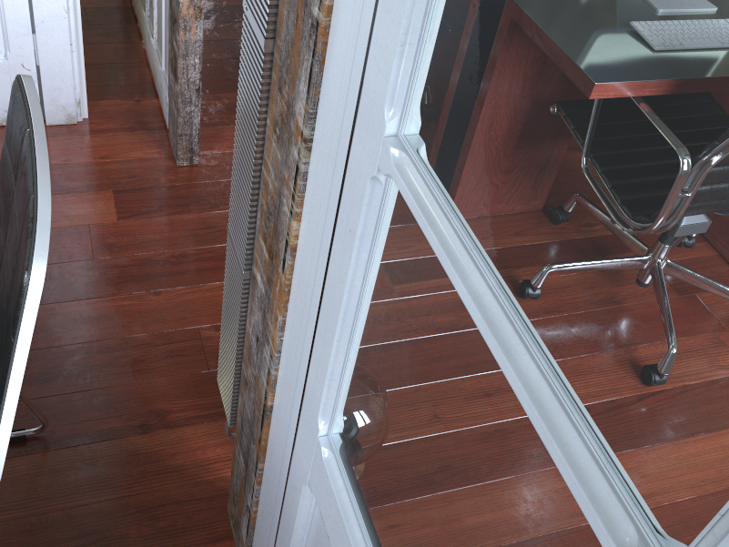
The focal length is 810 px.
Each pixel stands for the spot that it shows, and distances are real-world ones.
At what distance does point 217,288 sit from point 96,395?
17.5 inches

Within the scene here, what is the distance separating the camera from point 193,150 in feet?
8.06

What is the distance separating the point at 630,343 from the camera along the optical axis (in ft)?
1.47

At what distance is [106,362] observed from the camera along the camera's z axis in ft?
6.28

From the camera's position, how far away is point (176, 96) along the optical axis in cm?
234

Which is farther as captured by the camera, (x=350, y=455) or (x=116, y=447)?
(x=116, y=447)

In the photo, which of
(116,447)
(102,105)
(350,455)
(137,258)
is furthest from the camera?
(102,105)

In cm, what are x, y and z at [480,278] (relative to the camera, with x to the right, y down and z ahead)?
(8, 0, 59)

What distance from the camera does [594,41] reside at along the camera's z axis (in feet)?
1.44

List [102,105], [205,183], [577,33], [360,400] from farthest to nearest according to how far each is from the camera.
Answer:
[102,105], [205,183], [360,400], [577,33]

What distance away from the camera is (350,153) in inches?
30.4

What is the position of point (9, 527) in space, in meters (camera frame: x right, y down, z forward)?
(-0.70, 0.50, 1.60)

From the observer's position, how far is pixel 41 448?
173 cm

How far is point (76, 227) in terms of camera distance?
2.22 m

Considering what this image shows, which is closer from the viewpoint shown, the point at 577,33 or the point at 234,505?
the point at 577,33

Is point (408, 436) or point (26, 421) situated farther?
point (26, 421)

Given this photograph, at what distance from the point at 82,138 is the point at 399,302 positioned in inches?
80.2

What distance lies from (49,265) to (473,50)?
70.7 inches

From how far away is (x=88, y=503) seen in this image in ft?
5.44

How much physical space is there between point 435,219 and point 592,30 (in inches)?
8.9

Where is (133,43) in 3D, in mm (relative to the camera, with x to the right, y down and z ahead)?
(-872, -868, 2960)

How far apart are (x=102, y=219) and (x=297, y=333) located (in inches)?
55.1

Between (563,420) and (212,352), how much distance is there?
1.56m
